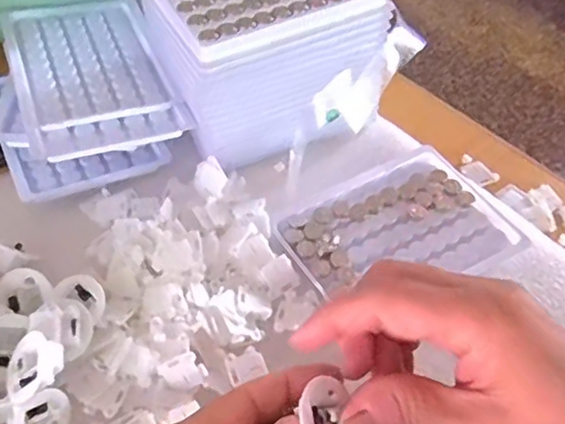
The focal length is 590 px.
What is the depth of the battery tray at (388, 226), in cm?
35.9
